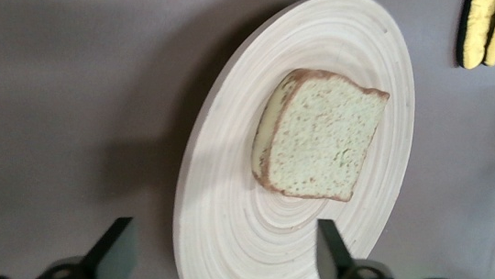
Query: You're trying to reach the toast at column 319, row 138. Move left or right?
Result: Right
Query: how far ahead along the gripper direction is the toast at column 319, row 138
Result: 14 cm
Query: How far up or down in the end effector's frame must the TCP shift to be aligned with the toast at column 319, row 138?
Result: 3 cm up
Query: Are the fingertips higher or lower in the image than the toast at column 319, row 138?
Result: Lower
